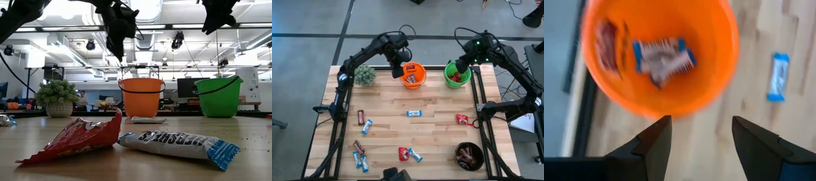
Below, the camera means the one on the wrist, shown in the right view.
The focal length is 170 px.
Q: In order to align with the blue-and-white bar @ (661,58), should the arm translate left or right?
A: left
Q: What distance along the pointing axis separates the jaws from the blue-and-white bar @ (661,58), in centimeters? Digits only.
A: 19.1
